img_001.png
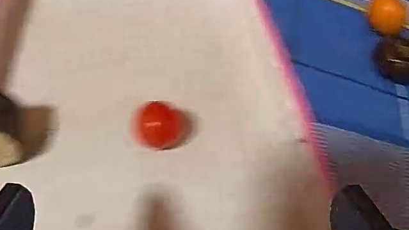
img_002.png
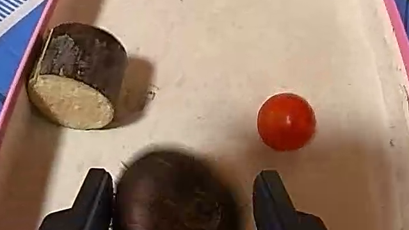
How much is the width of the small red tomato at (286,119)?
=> about 1.0 inches
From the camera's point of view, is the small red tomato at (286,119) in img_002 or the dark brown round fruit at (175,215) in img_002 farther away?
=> the small red tomato
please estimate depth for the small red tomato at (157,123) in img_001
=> about 7.9 inches
